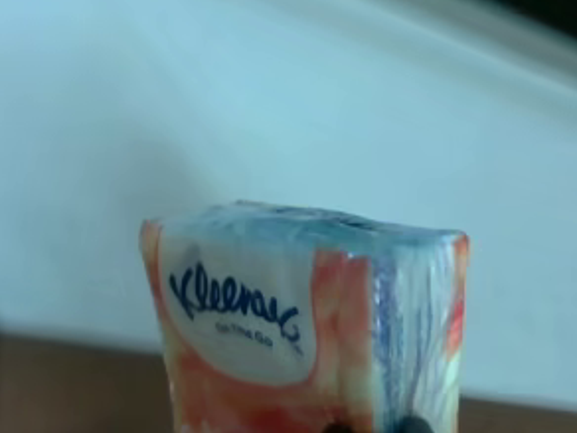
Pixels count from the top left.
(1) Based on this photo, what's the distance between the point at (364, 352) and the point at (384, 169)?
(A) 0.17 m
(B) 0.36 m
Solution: (B)
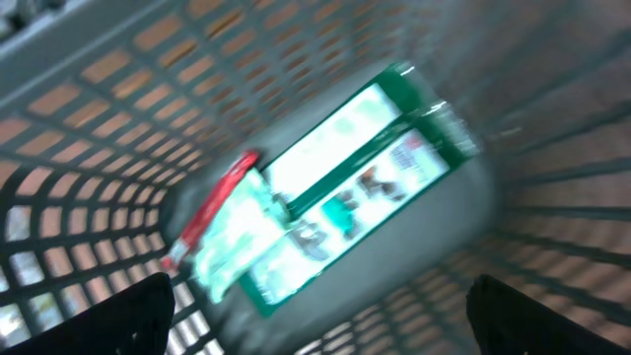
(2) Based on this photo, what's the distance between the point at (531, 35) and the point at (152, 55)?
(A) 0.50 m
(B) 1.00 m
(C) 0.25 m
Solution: (C)
